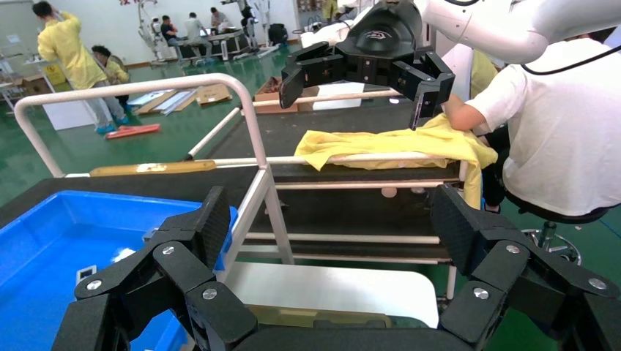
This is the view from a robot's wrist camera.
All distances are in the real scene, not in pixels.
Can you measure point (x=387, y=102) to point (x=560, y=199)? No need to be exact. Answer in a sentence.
It comes to 97cm.
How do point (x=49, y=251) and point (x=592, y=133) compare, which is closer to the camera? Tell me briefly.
Point (x=49, y=251).
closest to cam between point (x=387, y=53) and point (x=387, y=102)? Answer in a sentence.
It looks like point (x=387, y=53) is nearer.
